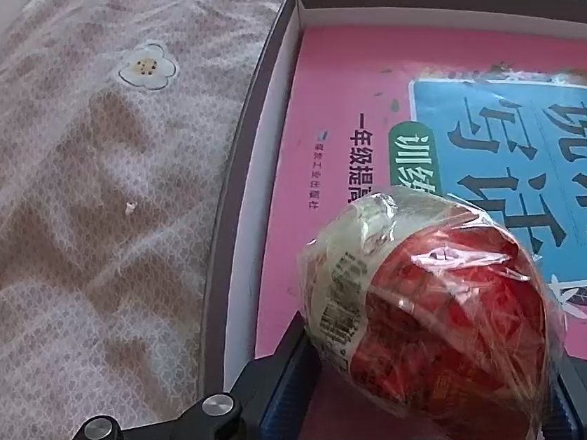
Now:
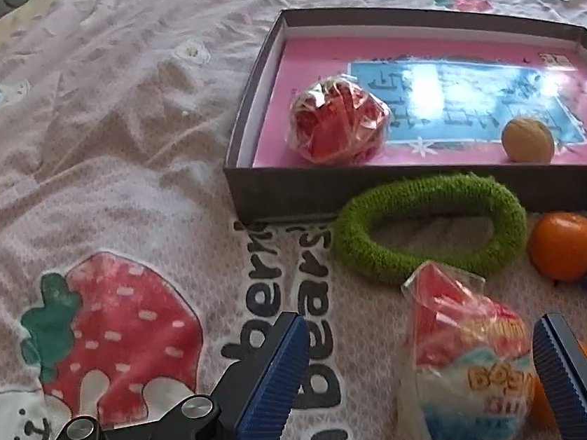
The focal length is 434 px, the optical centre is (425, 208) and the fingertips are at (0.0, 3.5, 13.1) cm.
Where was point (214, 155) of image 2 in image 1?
[185, 312]
